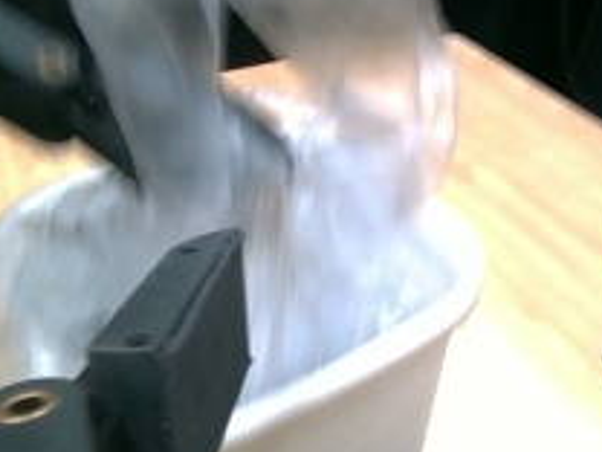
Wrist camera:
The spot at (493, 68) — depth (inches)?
Around 25.8 inches.
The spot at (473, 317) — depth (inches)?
Around 15.1 inches.
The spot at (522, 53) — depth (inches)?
Around 63.5 inches.
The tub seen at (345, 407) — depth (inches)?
Around 6.8 inches.
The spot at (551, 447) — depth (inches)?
Around 12.4 inches.
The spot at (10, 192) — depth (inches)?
Around 18.5 inches.
